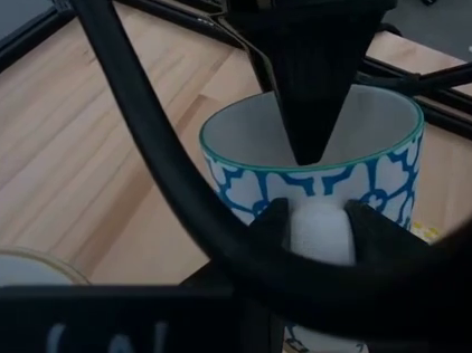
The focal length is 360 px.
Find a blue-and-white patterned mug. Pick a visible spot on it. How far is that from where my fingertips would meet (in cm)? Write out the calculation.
Where the fingertips would meet: pixel (321, 218), depth ~ 11.0 cm
Blue-and-white patterned mug: pixel (366, 170), depth ~ 9.9 cm
Forward = object depth - fingertip depth = 9.9 - 11.0 = -1.1 cm
Right of the fingertips ~ 1.1 cm
Down from the fingertips ~ -1.5 cm
Total distance = sqrt(forward**2 + right**2 + down**2) = sqrt((-1.1)**2 + 1.1**2 + (-1.5)**2) = 2.2 cm
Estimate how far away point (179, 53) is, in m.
0.552
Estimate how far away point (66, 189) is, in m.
0.393
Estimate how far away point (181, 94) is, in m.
0.499
